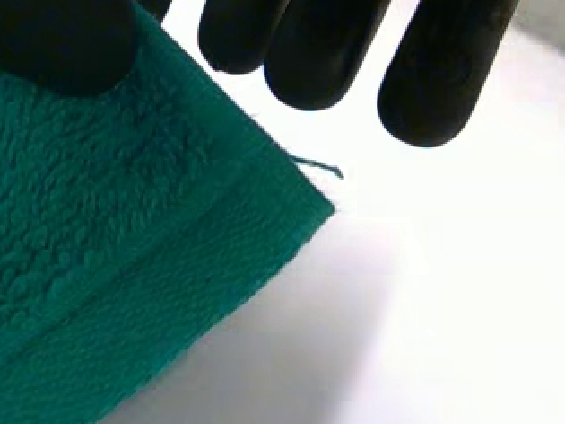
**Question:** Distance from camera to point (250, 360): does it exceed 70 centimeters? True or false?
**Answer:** false

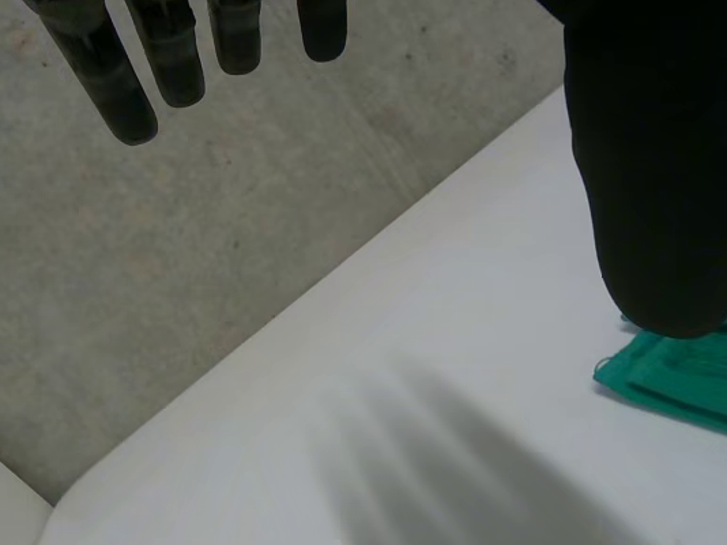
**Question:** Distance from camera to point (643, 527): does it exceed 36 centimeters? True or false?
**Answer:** false

